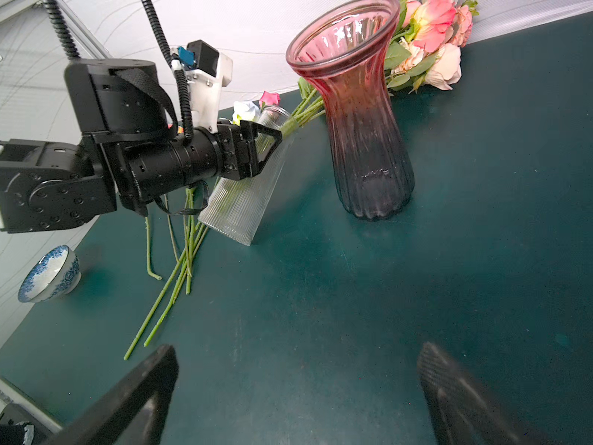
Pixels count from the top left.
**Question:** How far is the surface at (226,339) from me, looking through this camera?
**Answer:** Roughly 33.9 cm

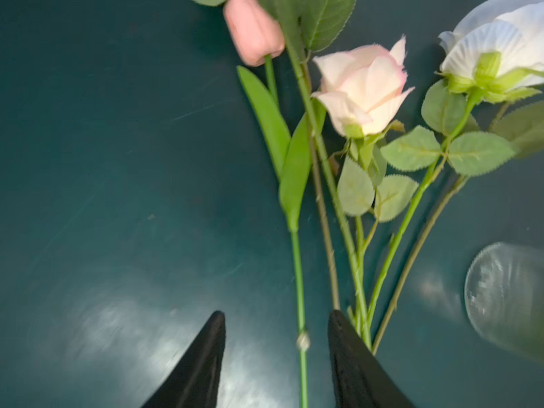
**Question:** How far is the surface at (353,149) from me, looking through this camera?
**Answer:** Roughly 16.9 cm

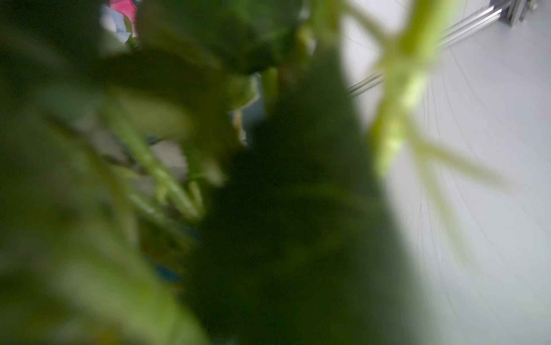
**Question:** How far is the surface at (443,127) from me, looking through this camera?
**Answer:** Roughly 55.7 cm

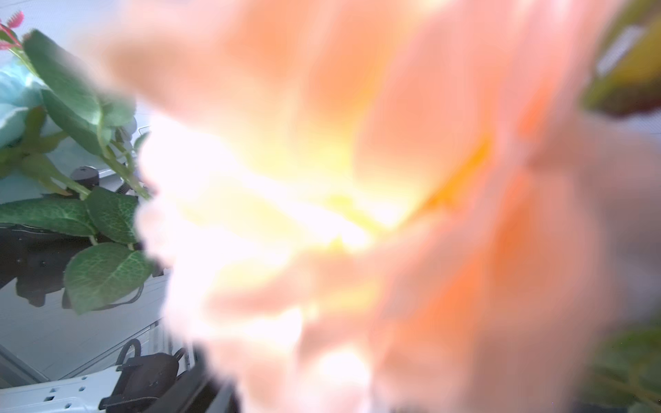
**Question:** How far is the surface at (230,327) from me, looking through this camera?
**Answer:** Roughly 10.3 cm

